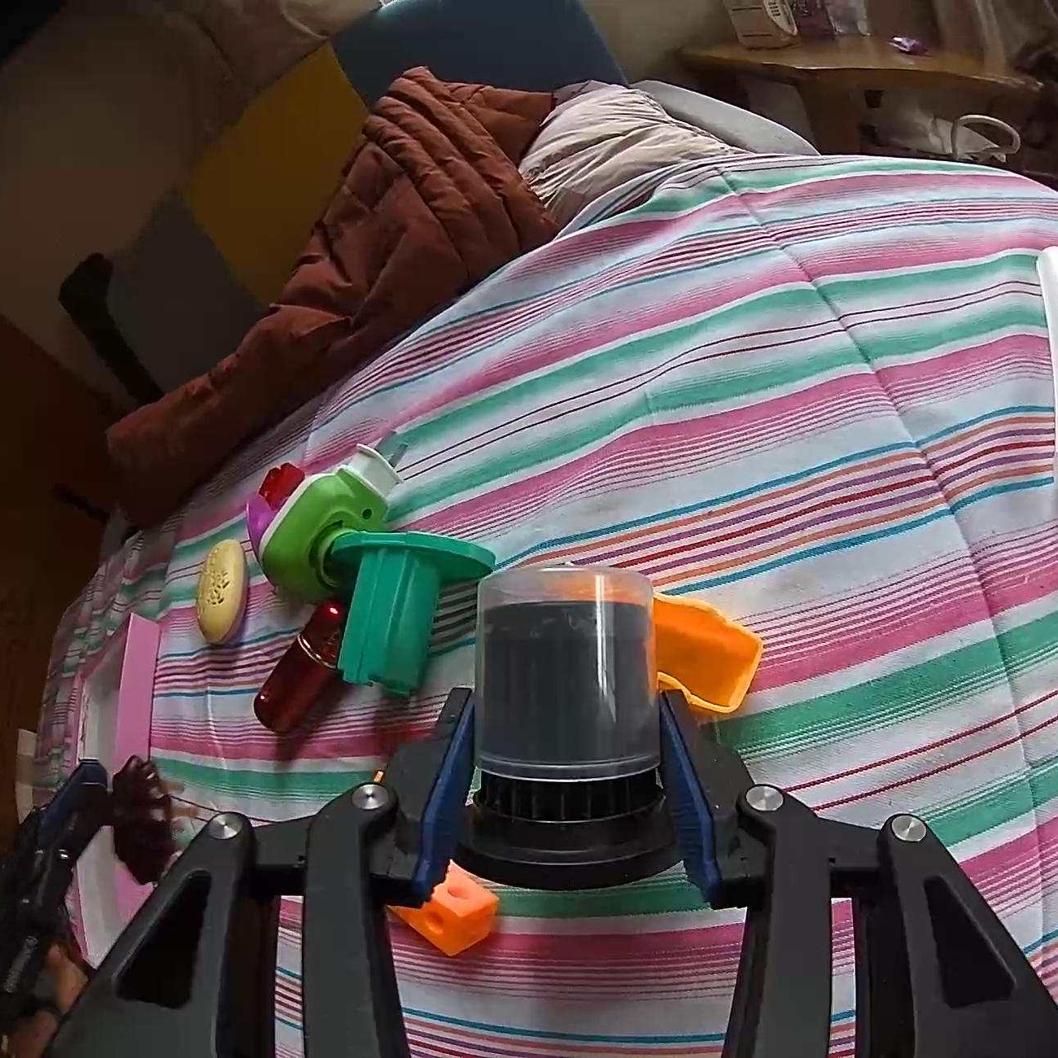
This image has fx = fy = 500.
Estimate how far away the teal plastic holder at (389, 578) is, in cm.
18.2
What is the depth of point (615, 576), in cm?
10.3
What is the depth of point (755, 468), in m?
0.17
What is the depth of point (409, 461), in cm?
25.2
